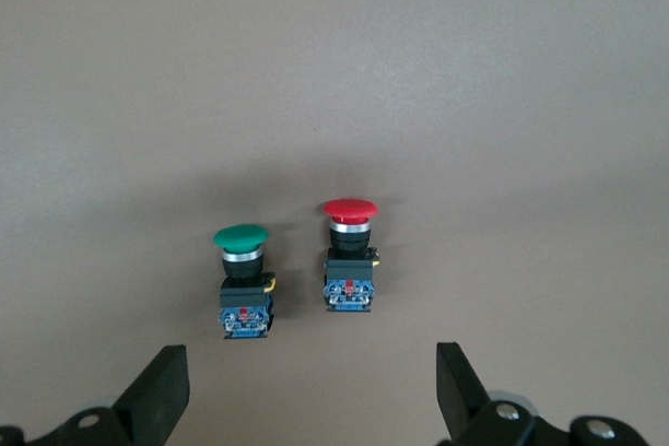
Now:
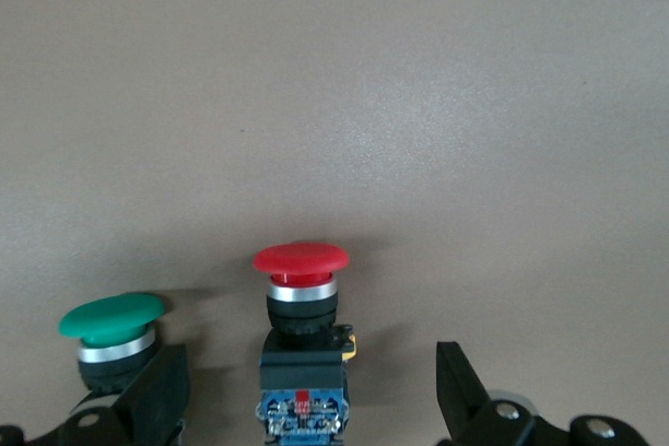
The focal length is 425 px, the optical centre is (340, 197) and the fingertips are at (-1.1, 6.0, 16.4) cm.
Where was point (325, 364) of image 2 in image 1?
[362, 267]
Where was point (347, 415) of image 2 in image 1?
[373, 295]
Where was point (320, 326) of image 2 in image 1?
[360, 246]
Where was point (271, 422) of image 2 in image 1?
[331, 297]
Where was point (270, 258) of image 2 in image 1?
[333, 207]
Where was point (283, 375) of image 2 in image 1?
[338, 272]
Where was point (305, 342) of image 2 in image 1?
[351, 255]
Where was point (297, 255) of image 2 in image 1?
[349, 206]
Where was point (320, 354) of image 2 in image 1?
[360, 262]
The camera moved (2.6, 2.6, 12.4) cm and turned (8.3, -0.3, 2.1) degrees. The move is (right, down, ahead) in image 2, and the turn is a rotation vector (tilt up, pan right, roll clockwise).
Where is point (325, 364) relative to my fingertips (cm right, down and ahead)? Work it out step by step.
In image 1: (362, 267)
Lens distortion: small
Corrected for the turn = (362, 267) rotated by (-8.3, 0.3, -2.1) degrees = (369, 331)
Disparity in x = 369 - 325 = 44 px
Pixels from centre = 369 - 340 = 29 px
Depth = (focal length * move right - pixels from centre * move ahead) / disparity = (425 * 2.6 - 29 * 12.4) / 44 = (1105 - 359.6) / 44 = 745.4 / 44 = 16.9 cm
Right of the camera = (x - centre x) * depth / focal length = (325 - 340) * 16.9 / 425 = -0.6 cm
Down from the camera = (y - centre y) * depth / focal length = (364 - 197) * 16.9 / 425 = 6.6 cm
From the fingertips = (right, down, depth) - fingertips = (-0.6, 6.6, 16.9) - (-1.1, 6.0, 16.4) = (0.5, 0.6, 0.5) cm
Between the fingers? yes
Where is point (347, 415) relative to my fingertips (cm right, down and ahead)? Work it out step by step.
In image 1: (373, 295)
Lens distortion: small
Corrected for the turn = (373, 295) rotated by (-8.3, 0.3, -2.1) degrees = (382, 361)
Disparity in y = 361 - 415 = -54 px
Pixels from centre = 361 - 197 = 164 px
Depth = (focal length * move down - pixels from centre * move ahead) / disparity = (425 * 2.6 - 164 * 12.4) / (-54) = (1105 - 2033.6) / (-54) = -928.6 / (-54) = 17.2 cm
Right of the camera = (x - centre x) * depth / focal length = (347 - 340) * 17.2 / 425 = 0.3 cm
Down from the camera = (y - centre y) * depth / focal length = (415 - 197) * 17.2 / 425 = 8.8 cm
From the fingertips = (right, down, depth) - fingertips = (0.3, 8.8, 17.2) - (-1.1, 6.0, 16.4) = (1.4, 2.8, 0.8) cm
Between the fingers? no
